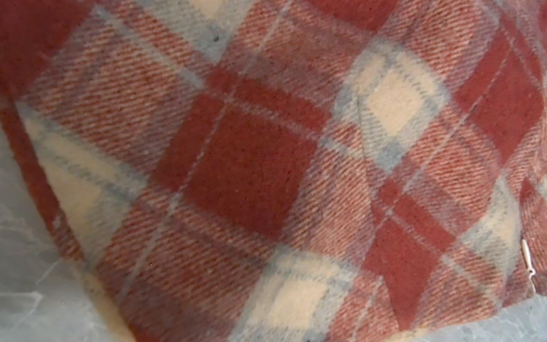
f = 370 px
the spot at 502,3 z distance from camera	183 millimeters
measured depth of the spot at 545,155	194 millimeters
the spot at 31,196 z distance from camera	136 millimeters
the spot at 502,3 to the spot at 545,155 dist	79 millimeters
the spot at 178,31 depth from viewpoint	145 millimeters
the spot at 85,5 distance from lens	138 millimeters
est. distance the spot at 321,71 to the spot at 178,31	58 millimeters
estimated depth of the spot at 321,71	153 millimeters
